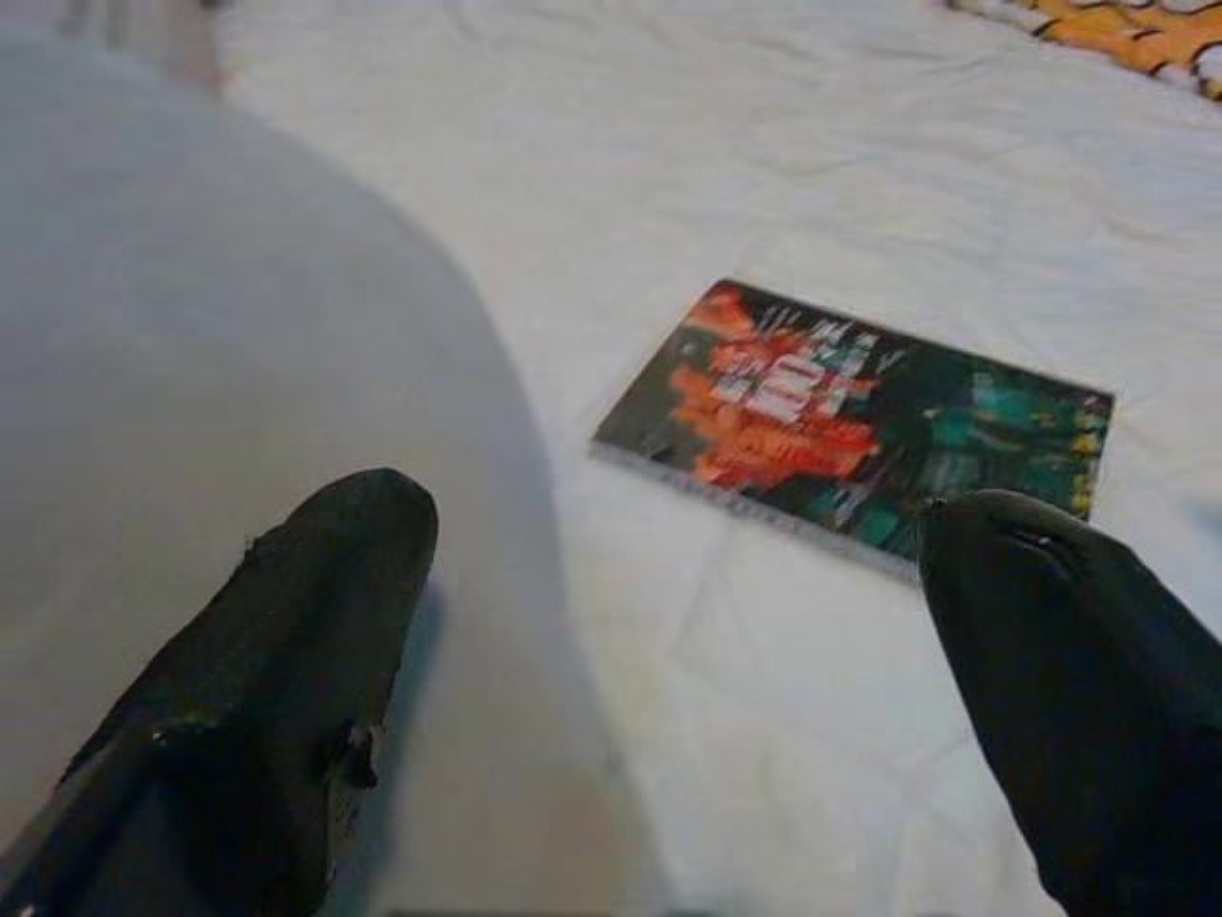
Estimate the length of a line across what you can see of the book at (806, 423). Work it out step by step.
True size ≈ 20.7 cm
Edge pixels: (639, 373), (1089, 509)
Apparent size = √((1089 − 639)² + (509 − 373)²) = 470 px
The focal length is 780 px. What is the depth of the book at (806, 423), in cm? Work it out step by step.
Depth = focal length × true size ÷ apparent size = 780 × 20.7 ÷ 470 = 34.4 cm
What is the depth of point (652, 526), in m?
0.331
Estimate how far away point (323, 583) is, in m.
0.073
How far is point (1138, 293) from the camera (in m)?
0.449
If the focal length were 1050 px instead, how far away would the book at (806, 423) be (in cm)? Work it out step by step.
Depth = focal length × true size ÷ apparent size = 1050 × 20.7 ÷ 470 = 46.2 cm
